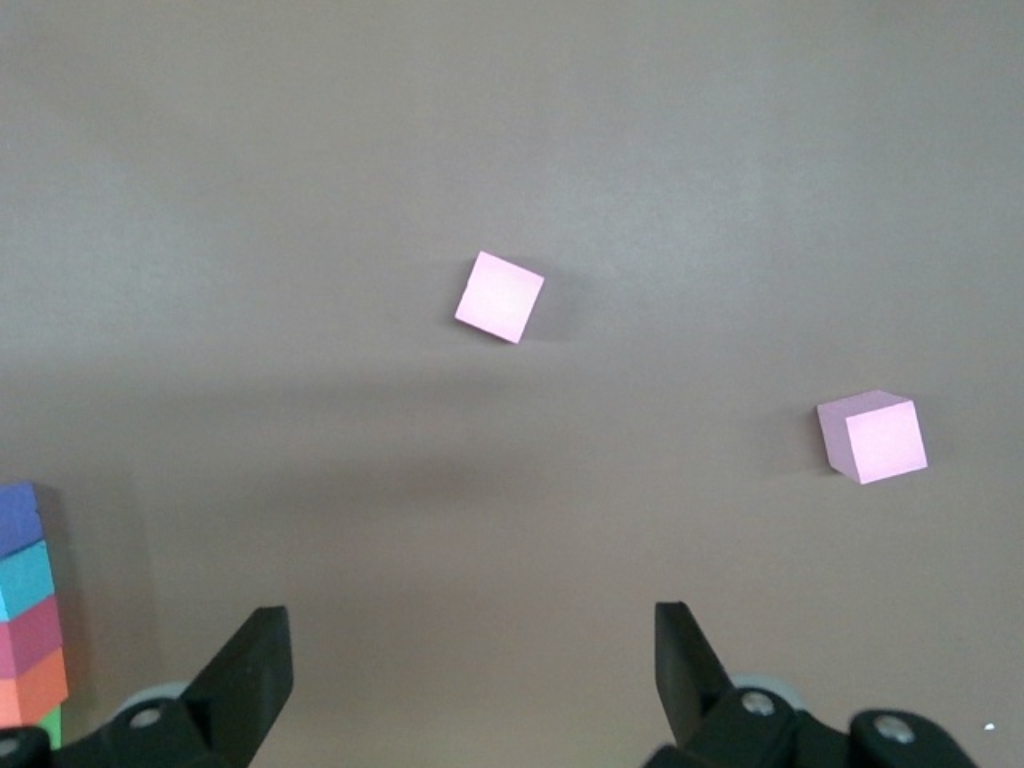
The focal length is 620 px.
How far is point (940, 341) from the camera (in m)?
0.574
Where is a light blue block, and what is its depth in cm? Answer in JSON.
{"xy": [26, 580], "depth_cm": 61.8}
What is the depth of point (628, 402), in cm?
59.5
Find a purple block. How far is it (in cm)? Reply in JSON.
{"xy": [872, 432], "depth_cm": 53.1}
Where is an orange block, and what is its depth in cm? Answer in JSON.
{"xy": [29, 696], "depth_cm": 61.3}
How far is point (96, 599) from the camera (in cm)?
65.0
